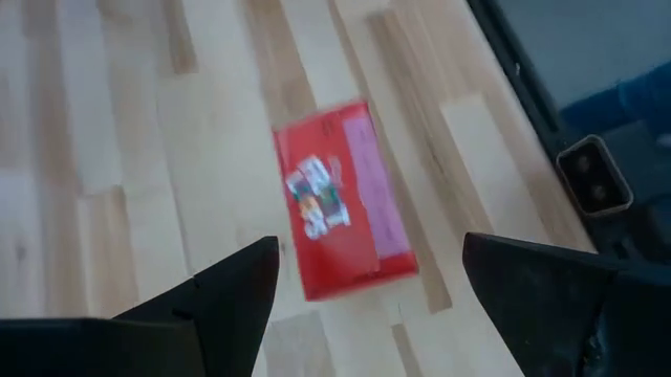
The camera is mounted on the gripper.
- What size is the red box along its longest edge?
A: 0.073 m
B: 0.052 m
C: 0.026 m
D: 0.037 m
- A
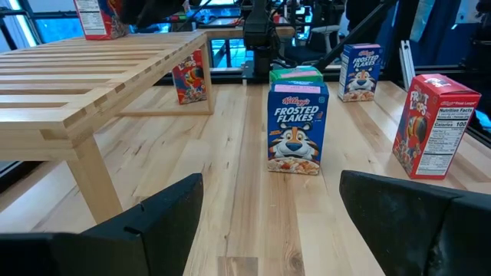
- What size is the blue cereal box @ <297, 98> along its longest edge?
A: 0.080 m
B: 0.132 m
C: 0.218 m
- B
